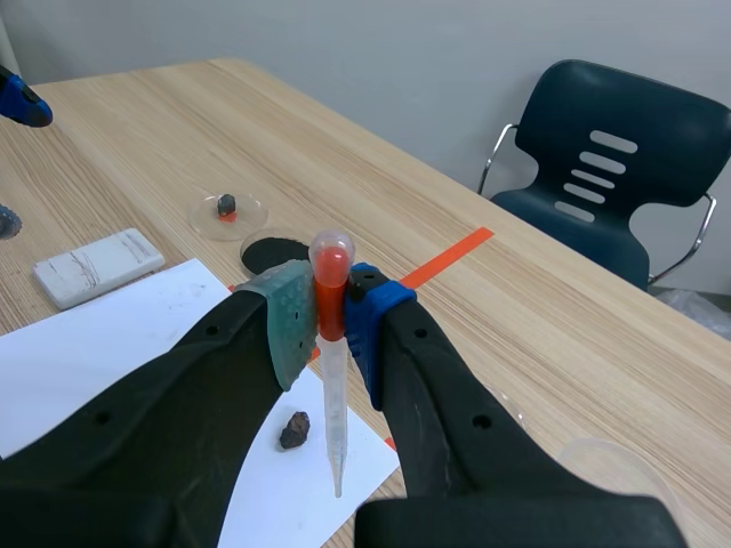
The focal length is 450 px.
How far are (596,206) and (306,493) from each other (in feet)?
3.735

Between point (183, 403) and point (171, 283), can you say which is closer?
point (183, 403)

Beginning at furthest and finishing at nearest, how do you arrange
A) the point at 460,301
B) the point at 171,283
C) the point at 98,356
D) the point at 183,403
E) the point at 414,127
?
1. the point at 414,127
2. the point at 460,301
3. the point at 171,283
4. the point at 98,356
5. the point at 183,403

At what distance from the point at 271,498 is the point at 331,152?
506 millimetres

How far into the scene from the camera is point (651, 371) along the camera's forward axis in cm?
45.8

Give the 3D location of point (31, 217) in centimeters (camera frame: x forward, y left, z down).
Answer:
(48.0, 37.1, -5.9)

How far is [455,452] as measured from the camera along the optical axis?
60 mm

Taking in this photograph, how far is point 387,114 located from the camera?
1225 millimetres

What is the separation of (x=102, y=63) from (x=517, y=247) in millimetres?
1186

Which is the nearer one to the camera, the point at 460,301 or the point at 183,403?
the point at 183,403

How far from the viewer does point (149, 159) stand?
0.595m

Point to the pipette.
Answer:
(334, 399)

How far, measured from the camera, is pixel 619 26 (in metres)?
1.006

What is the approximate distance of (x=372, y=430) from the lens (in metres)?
0.364

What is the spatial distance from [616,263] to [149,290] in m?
1.061

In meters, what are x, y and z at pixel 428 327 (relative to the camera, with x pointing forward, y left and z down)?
(0.091, -0.011, 0.011)

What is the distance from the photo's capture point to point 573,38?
1037mm

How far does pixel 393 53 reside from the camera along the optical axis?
3.660ft
